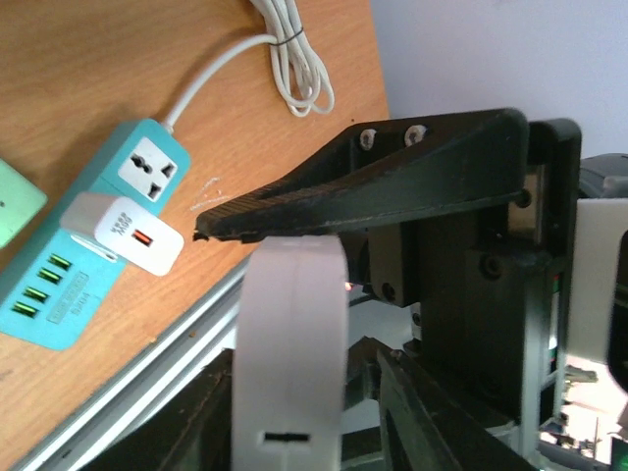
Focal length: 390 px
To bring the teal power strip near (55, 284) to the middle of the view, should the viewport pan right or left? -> Left
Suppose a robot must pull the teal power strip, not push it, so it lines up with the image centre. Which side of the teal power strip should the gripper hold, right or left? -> Right
